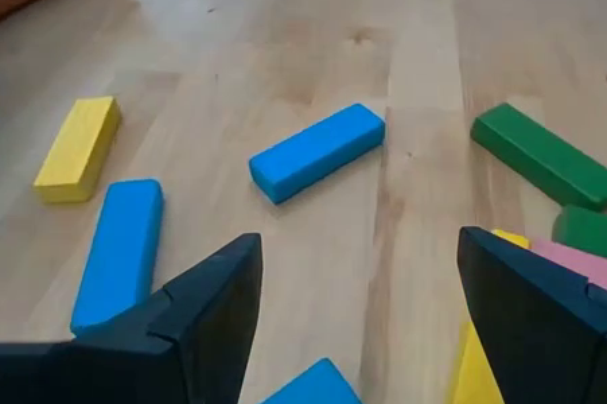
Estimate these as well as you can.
### Turn the image a quarter turn anticlockwise: which of the yellow bar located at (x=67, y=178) or the long blue block located at (x=121, y=261) is then nearer the right-hand edge?
the long blue block

### Assuming x increases rightward, does the yellow bar have a smaller x-coordinate than the image's centre pixel?
yes

### Printing this photo line by line beginning at the top, would the yellow bar start printing later than the long blue block located at (x=121, y=261)?
no

